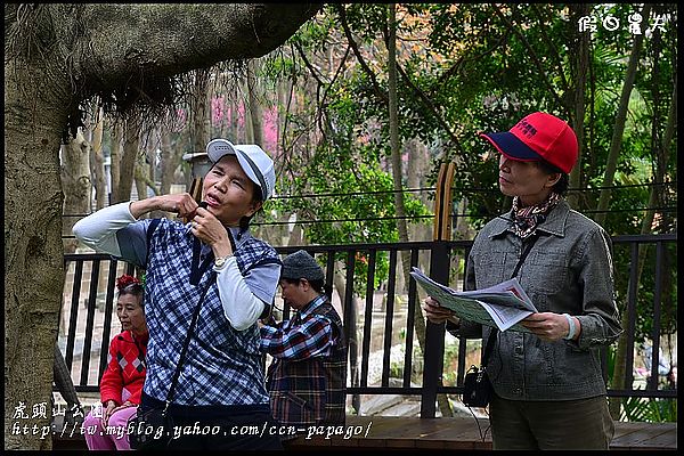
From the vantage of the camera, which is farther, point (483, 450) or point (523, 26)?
point (523, 26)

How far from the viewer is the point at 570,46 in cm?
812

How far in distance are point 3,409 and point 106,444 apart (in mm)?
1030

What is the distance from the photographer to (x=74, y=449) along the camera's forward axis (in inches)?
196

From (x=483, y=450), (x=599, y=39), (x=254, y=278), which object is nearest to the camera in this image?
(x=254, y=278)

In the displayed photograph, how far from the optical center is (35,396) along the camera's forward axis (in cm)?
314

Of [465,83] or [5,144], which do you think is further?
[465,83]

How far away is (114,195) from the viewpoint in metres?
13.3

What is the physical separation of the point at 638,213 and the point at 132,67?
6206 mm

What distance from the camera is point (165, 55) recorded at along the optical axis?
2980 mm

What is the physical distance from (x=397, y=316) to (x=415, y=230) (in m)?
1.61

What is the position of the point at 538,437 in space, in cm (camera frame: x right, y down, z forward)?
(61, 65, 308)

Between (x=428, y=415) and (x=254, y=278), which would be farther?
(x=428, y=415)

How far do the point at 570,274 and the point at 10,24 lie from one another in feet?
6.28

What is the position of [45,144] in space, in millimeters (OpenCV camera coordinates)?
(-952, -269, 3170)

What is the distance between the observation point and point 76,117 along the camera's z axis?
3.32m

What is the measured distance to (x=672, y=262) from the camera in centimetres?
834

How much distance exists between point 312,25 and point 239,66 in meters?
5.84

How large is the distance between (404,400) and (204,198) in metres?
10.2

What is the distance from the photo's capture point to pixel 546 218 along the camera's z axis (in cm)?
312

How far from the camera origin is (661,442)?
475cm

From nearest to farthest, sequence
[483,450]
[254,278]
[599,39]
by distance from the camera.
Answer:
[254,278] → [483,450] → [599,39]

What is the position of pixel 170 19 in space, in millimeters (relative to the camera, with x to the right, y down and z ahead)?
(-510, -619, 2941)
